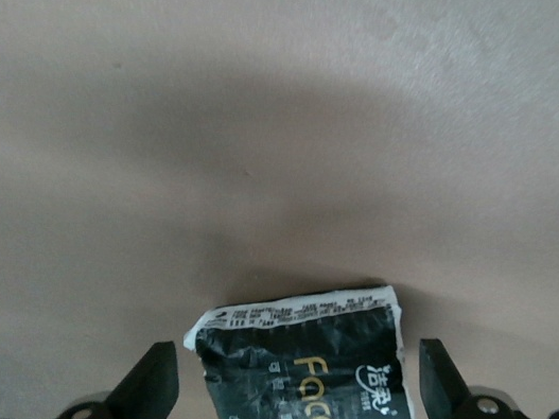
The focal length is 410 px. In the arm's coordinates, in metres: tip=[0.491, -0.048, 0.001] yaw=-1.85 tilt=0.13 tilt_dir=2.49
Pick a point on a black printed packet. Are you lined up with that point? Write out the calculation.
Black printed packet: at (303, 378)
Spot straight below the gripper: (299, 348)
Offset right in the picture ≈ 0.004 m
Offset up in the picture ≈ 0.003 m
Picture right, in the arm's axes = (cos(yaw), sin(yaw)) = (cos(-1.85), sin(-1.85)) = (-0.276, -0.961)
Picture up, in the arm's axes = (-sin(yaw), cos(yaw)) = (0.961, -0.276)
Move = offset right * picture right + offset up * picture up = 0.004 * (-0.276, -0.961) + 0.003 * (0.961, -0.276) = (0.002, -0.005) m
New position = tip + move = (0.491, -0.048) + (0.002, -0.005) = (0.493, -0.053) m
Length of the move = sqrt(0.002^2 + (-0.005)^2) = 0.005 m
Lined up (within 0.02 m)? 0.005 < 0.02, so yes
